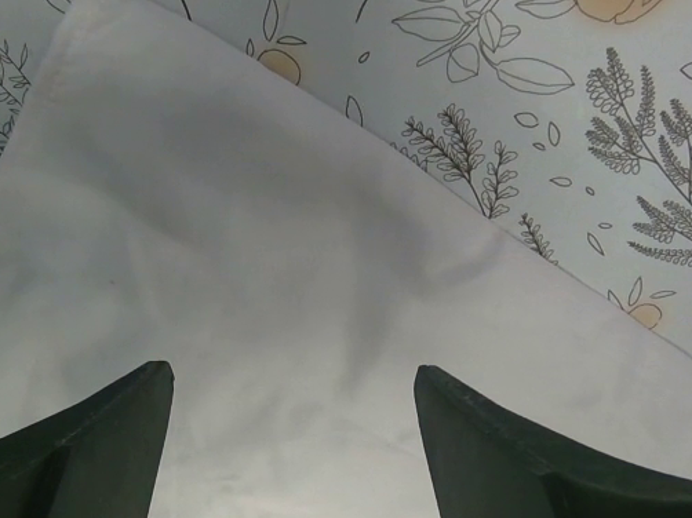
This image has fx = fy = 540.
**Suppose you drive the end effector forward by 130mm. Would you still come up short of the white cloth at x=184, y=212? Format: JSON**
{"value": false}

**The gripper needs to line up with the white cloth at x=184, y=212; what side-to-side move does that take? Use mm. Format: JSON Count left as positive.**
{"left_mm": 35}

